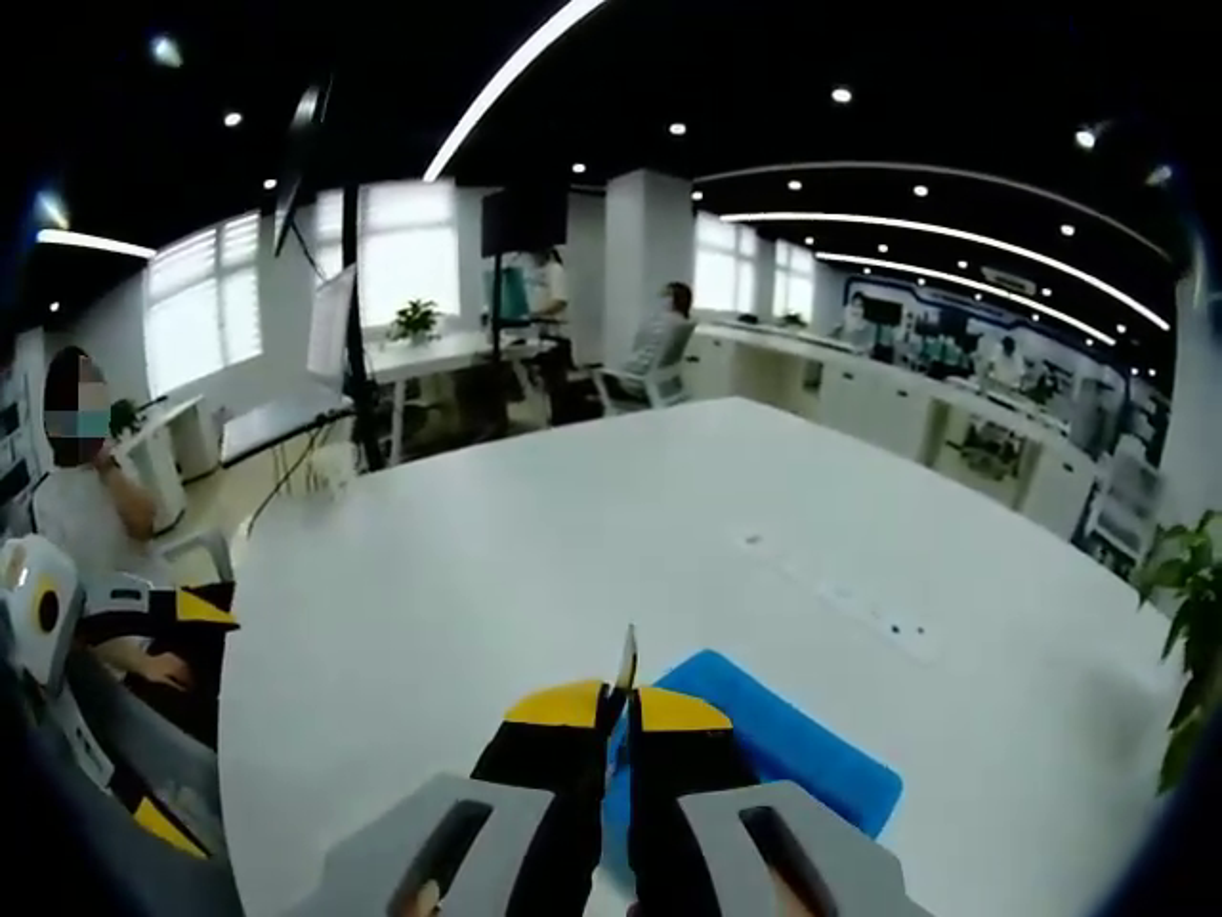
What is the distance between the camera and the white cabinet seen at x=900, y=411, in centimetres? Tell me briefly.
Close to 201.4 cm.
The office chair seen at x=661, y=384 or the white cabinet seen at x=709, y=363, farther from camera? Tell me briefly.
The more distant is the white cabinet.
